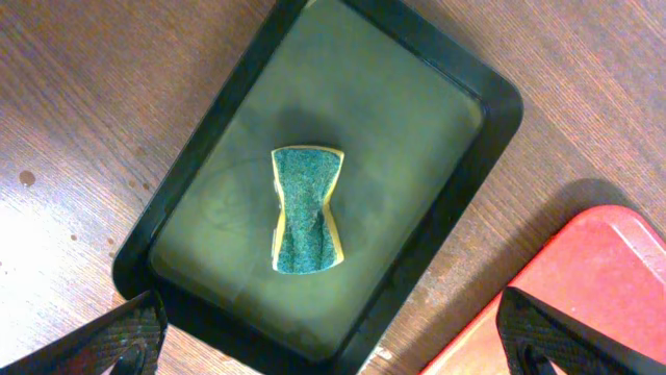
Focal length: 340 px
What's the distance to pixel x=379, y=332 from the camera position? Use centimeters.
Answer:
24.9 centimeters
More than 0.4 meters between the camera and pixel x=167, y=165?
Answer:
Nope
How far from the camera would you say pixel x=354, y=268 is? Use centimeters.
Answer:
28.0 centimeters
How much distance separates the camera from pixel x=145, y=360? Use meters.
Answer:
0.085 meters
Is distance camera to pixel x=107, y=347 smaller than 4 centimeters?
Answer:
Nope
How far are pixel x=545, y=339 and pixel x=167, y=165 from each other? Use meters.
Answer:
0.261 meters
